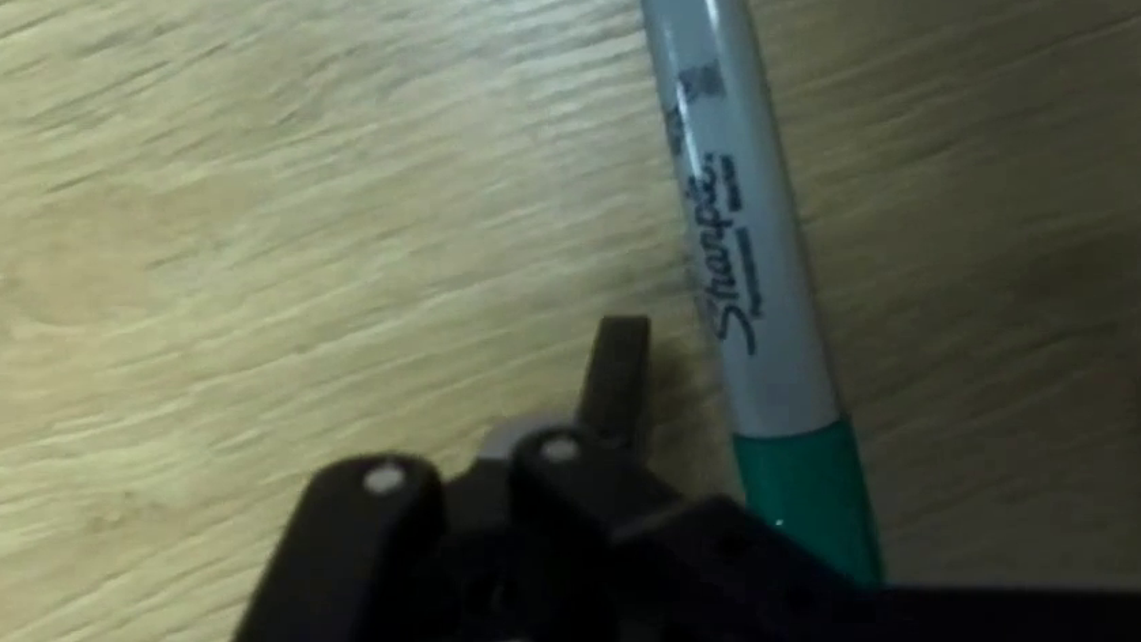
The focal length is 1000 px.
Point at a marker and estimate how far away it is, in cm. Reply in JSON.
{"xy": [794, 445], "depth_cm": 16.7}
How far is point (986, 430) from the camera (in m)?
0.185
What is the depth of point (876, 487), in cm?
18.6
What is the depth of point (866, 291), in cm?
18.2
